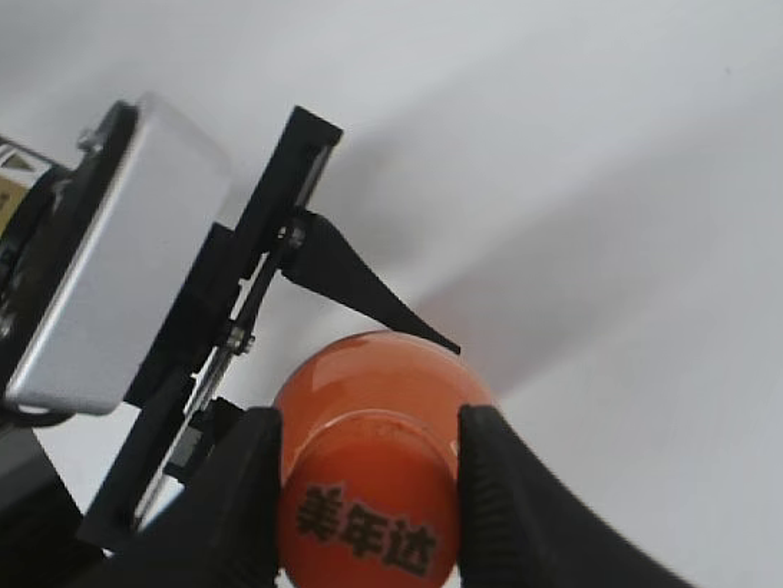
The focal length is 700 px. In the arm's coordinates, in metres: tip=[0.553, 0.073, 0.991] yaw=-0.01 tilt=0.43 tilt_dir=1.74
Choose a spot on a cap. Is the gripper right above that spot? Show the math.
Cap: at (372, 537)
Going straight down, the gripper lands at: (372, 462)
Gap right in the image ~ 0.000 m
Gap up in the image ~ -0.009 m
Image right, in the arm's axes = (cos(yaw), sin(yaw)) = (cos(-0.01), sin(-0.01)) = (1.000, -0.010)
Image up, in the arm's axes = (-sin(yaw), cos(yaw)) = (0.010, 1.000)
Move = gap right * image right + gap up * image up = 0.000 * (1.000, -0.010) + (-0.009) * (0.010, 1.000) = (0.000, -0.009) m
New position = tip + move = (0.553, 0.073) + (0.000, -0.009) = (0.553, 0.064) m
Distance to move = sqrt(0.000**2 + (-0.009)**2) = 0.009 m
Lined up (within 0.02 m)? 0.009 < 0.02, so yes
